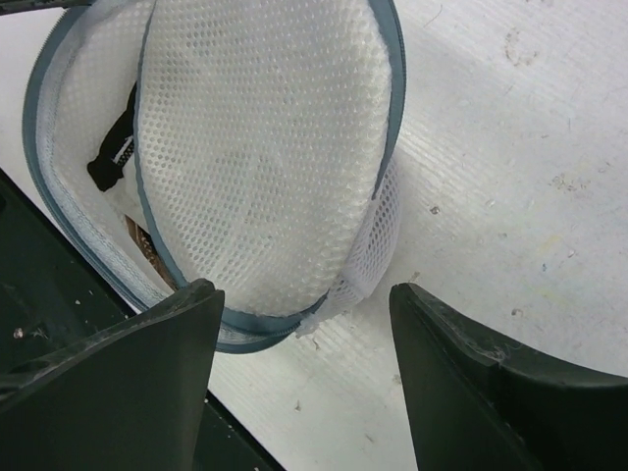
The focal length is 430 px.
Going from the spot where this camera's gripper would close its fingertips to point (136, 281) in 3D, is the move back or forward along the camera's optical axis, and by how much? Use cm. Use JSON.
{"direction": "forward", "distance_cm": 2.7}

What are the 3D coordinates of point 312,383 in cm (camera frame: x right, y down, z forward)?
(-0.1, 9.7, 28.1)

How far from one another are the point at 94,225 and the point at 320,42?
116 millimetres

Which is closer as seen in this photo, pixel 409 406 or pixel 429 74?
pixel 409 406

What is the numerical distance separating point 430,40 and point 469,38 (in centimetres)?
2.4

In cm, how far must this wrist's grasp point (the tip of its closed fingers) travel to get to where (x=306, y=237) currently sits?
1.9

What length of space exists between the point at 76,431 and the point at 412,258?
231 millimetres

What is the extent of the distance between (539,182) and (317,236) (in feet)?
0.56

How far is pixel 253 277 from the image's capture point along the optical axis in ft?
0.57

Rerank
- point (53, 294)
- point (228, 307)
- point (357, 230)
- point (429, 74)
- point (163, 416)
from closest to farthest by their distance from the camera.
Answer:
point (163, 416), point (357, 230), point (228, 307), point (429, 74), point (53, 294)

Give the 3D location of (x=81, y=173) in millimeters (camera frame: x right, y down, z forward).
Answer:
(-107, -29, 195)

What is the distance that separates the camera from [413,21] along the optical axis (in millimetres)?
277

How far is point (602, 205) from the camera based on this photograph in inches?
9.61

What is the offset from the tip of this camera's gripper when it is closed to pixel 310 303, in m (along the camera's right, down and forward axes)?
(0.002, 0.007, 0.005)

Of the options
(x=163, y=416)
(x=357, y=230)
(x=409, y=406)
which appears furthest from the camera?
(x=357, y=230)

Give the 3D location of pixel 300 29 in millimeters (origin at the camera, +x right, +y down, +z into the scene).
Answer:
(-5, -72, 148)

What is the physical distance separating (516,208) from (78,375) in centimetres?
25.1

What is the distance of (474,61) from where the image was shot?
0.873ft

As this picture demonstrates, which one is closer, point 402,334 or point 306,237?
point 402,334

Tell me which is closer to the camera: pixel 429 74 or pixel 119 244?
pixel 119 244

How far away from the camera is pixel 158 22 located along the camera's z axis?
0.654 feet

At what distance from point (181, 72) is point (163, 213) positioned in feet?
0.22

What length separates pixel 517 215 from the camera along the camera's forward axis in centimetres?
25.5

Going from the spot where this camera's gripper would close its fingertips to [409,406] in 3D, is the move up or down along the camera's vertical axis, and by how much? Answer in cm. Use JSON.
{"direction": "down", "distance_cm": 3.1}

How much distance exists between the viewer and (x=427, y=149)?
0.27 meters

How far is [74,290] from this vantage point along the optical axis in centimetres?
33.1

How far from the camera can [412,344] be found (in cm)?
11.6
